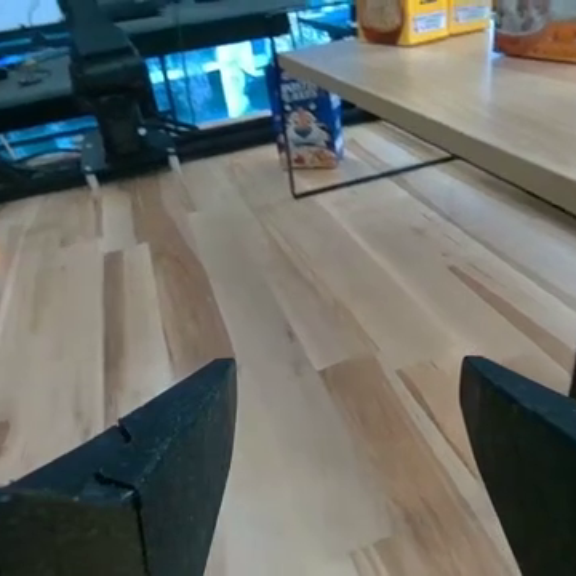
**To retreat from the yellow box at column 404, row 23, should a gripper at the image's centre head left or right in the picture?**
left

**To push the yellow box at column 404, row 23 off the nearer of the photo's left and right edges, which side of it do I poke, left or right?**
left

